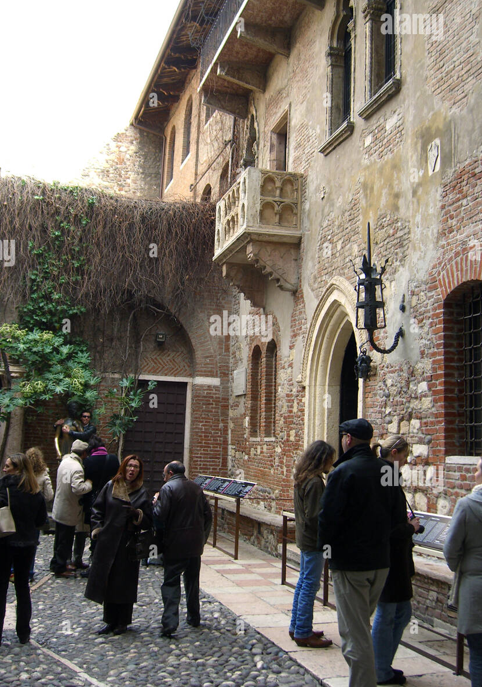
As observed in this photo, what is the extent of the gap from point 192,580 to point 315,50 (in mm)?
8337

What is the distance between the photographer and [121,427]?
14.0 meters

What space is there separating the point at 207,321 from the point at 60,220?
3.74 metres

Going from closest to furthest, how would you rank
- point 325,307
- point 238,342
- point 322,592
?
1. point 322,592
2. point 325,307
3. point 238,342

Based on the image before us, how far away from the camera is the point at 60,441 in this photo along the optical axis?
41.4ft

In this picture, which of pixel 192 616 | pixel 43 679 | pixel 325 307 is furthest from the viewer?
pixel 325 307

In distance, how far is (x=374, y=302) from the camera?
7.78 m

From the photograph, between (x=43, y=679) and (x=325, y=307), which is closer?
(x=43, y=679)

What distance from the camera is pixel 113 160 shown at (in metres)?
22.5

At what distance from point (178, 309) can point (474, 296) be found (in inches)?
353

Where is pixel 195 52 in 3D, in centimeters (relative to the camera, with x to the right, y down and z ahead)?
(-117, -746, 1794)

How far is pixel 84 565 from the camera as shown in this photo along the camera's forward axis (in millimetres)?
8798

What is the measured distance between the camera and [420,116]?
7.61 metres

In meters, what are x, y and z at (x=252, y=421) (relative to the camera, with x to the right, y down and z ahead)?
(0.22, 1.52, 13.40)

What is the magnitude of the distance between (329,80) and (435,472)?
6211 millimetres

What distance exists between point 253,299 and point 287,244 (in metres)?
1.80

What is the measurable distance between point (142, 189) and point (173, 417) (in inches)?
394

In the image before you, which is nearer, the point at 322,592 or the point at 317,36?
the point at 322,592

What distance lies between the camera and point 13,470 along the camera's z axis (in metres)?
6.01

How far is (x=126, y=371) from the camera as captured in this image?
14.8m

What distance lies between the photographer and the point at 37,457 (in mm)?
7570

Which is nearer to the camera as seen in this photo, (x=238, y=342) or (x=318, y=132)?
(x=318, y=132)

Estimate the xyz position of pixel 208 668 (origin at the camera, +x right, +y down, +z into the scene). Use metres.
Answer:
(-0.24, 2.42, 5.13)
